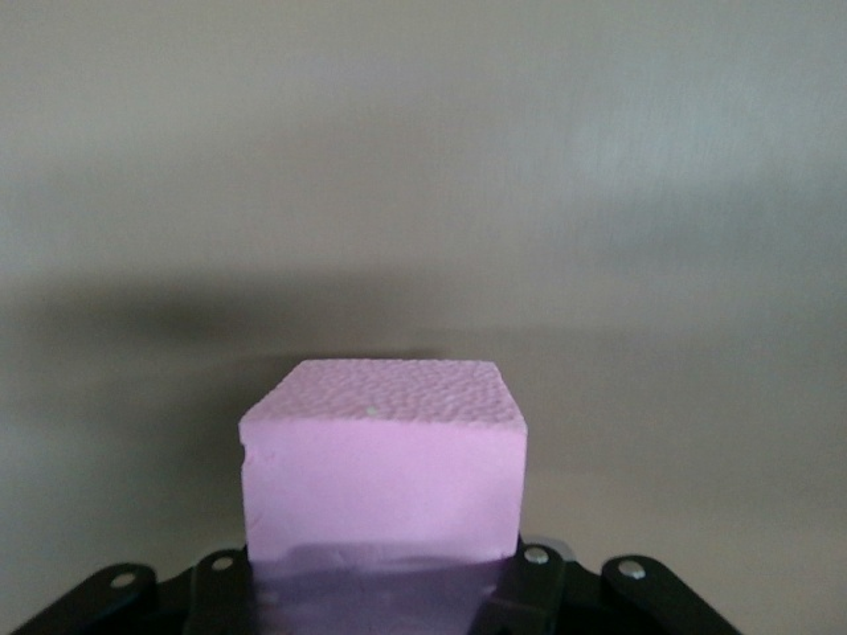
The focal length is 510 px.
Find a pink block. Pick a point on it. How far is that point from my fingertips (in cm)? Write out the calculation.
Where the fingertips would meet: pixel (392, 506), depth ≈ 16.4 cm
Pink block: pixel (384, 463), depth ≈ 10.1 cm
Forward = object depth - fingertip depth = 10.1 - 16.4 = -6.3 cm
Right of the fingertips ≈ 0.2 cm
Down from the fingertips ≈ -3.1 cm
Distance = sqrt(forward^2 + right^2 + down^2) = sqrt((-6.3)^2 + 0.2^2 + (-3.1)^2) = 7.0 cm
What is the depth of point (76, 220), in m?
0.21
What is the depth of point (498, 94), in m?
0.20
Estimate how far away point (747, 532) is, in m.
0.23
